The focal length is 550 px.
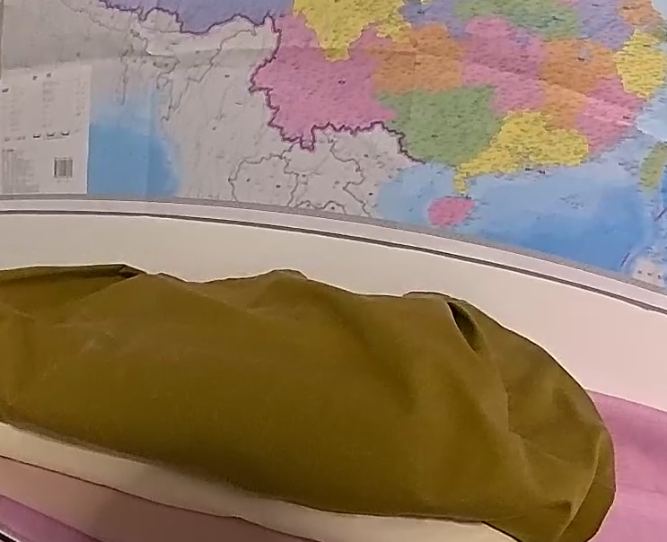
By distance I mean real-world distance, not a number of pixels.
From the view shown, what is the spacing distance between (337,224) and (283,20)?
19.2 cm

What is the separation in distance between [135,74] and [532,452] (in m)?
0.46

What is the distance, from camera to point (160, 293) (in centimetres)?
36.0

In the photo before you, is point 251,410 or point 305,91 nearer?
point 251,410

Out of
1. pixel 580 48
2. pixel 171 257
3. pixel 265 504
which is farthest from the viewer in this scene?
pixel 171 257

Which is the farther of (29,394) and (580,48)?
(580,48)

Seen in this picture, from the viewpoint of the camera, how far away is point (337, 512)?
241 millimetres

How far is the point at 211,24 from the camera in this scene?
1.538ft

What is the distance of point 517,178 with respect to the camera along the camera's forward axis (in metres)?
0.45

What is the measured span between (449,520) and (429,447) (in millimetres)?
40

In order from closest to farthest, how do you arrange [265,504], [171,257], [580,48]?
1. [265,504]
2. [580,48]
3. [171,257]

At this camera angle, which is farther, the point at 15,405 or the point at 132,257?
the point at 132,257

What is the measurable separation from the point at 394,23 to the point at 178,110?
20.4 centimetres

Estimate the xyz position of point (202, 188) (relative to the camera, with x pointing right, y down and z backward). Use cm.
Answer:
(-11.5, -7.7, -49.0)

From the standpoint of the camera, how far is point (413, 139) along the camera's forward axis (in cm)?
45.6

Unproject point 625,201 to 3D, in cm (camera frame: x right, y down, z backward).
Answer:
(24.7, -7.4, -43.1)

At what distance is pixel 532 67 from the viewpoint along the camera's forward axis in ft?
1.41

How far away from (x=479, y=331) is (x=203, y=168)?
11.22 inches

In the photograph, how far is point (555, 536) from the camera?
0.24m

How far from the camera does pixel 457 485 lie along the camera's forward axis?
0.764ft

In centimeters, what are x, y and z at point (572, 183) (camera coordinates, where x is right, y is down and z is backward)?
(19.9, -8.4, -43.8)

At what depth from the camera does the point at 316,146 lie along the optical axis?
0.47m

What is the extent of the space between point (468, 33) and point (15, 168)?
45.0 cm
